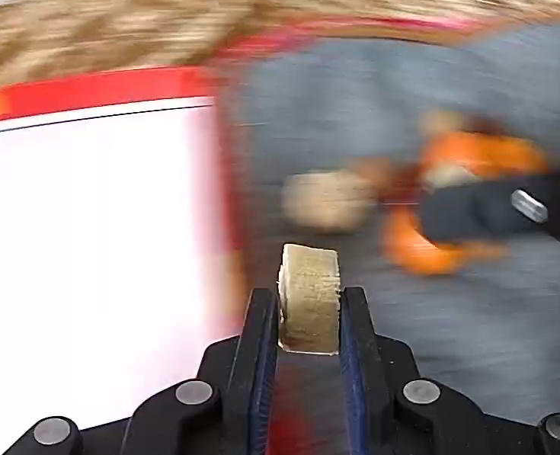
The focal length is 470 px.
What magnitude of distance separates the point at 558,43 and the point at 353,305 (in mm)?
304

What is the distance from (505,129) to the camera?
26.5 centimetres

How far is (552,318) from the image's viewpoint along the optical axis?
0.659 ft

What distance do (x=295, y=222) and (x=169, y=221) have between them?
0.060 metres

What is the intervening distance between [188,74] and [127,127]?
46mm

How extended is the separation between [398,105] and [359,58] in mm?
38

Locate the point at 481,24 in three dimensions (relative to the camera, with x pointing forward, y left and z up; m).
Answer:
(0.302, -0.150, 0.149)

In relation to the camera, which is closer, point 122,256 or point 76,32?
point 122,256

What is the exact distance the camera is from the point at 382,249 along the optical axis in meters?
0.225

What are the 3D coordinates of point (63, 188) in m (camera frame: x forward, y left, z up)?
(0.224, 0.112, 0.018)

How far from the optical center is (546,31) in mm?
295

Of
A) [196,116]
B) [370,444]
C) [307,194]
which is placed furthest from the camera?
[196,116]

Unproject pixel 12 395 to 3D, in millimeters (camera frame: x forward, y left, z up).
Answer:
(168, 114, -74)

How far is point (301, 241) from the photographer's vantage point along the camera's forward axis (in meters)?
0.222

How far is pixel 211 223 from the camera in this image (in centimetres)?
21.7

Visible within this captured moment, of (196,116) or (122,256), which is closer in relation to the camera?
(122,256)

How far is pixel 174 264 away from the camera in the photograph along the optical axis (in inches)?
8.23

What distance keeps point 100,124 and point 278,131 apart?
10.1cm

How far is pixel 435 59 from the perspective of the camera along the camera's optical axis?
0.911 ft

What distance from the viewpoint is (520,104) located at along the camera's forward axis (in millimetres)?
270

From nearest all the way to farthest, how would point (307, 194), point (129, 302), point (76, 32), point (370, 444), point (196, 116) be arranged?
point (370, 444)
point (129, 302)
point (307, 194)
point (196, 116)
point (76, 32)

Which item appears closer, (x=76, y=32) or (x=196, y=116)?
(x=196, y=116)

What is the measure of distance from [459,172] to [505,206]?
107 mm
